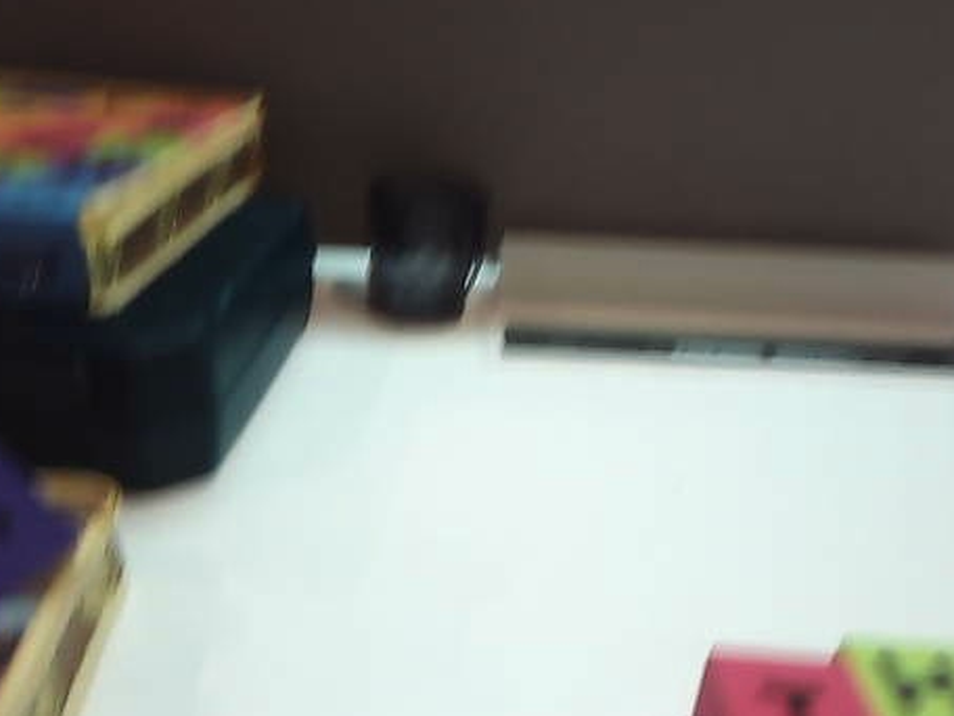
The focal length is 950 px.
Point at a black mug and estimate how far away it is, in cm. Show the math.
Position in the image: (429, 218)
Opposite edges: (373, 249), (484, 249)
Span in pixels = 484 − 373 = 111 px
True span ≈ 8.3 cm
Distance = focal length × true span / span in pixels = 950 × 8.3 / 111 = 71.0 cm
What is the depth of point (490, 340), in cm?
68.6
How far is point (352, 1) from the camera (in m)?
0.661
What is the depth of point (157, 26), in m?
0.674
